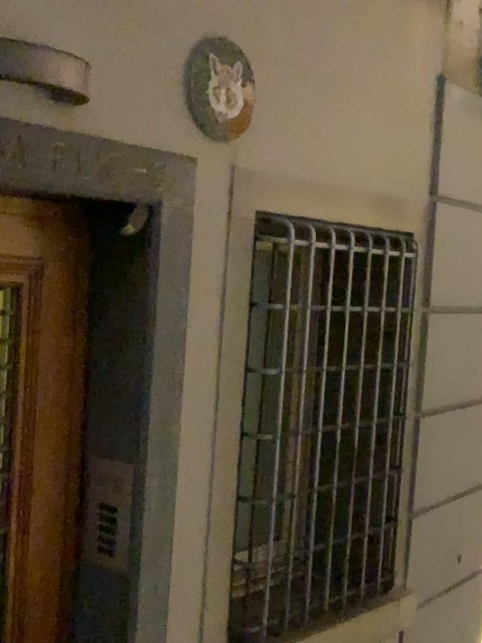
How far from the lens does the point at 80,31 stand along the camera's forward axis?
242cm

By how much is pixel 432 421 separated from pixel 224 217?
159cm

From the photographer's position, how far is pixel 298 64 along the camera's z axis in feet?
10.2

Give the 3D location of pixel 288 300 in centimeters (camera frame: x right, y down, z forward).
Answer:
(15, -6, 308)

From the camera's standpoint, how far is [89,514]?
2.76 metres

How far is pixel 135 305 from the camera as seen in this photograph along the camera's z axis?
2.70m

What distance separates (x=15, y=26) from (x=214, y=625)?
1796mm

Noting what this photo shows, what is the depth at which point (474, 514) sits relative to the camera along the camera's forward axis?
4.43 metres

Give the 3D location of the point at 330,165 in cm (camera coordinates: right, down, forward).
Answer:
(30, -52, 328)

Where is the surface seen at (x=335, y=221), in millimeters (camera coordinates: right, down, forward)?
(317, -334, 3312)

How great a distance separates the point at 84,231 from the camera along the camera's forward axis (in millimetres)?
2734

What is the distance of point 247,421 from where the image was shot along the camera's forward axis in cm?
299

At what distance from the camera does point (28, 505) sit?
2.72 m

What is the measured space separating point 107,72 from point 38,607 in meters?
1.46

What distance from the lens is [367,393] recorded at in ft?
11.5
